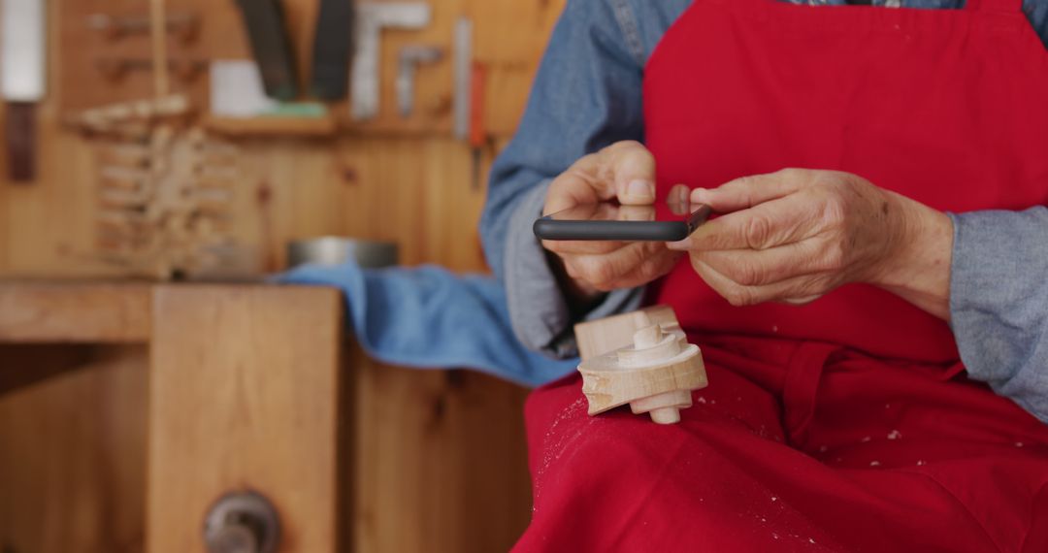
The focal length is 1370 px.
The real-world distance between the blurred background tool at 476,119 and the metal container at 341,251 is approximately 0.3 meters.
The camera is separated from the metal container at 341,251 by 1.7 meters.
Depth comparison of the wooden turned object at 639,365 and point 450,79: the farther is point 450,79.
